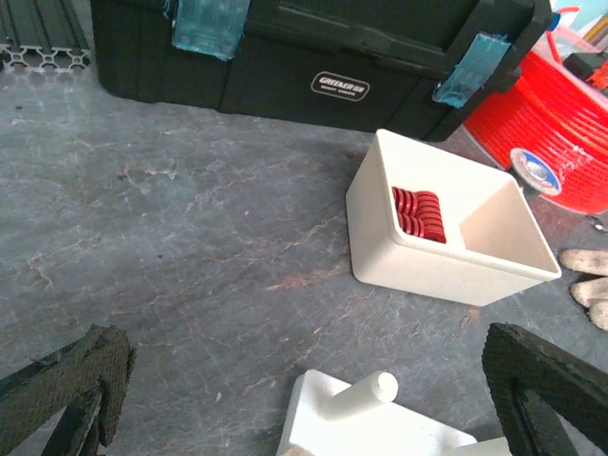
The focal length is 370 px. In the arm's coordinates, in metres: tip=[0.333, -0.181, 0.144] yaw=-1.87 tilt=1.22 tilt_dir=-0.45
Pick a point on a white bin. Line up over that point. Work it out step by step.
White bin: at (482, 268)
Spot straight below the gripper: below the picture
Offset right in the picture ≈ 0.158 m
Offset up in the picture ≈ 0.121 m
Picture right, in the arm's axes = (cos(yaw), sin(yaw)) = (cos(-1.87), sin(-1.87)) = (-0.295, -0.956)
Picture up, in the arm's axes = (-sin(yaw), cos(yaw)) = (0.956, -0.295)
Move = offset right * picture right + offset up * picture up = 0.158 * (-0.295, -0.956) + 0.121 * (0.956, -0.295) = (0.069, -0.187) m
Goal = tip + move = (0.333, -0.181) + (0.069, -0.187) = (0.402, -0.368) m
Distance to move = sqrt(0.069^2 + (-0.187)^2) = 0.199 m
Already lined up (within 0.02 m)? 0.199 >= 0.02, so no
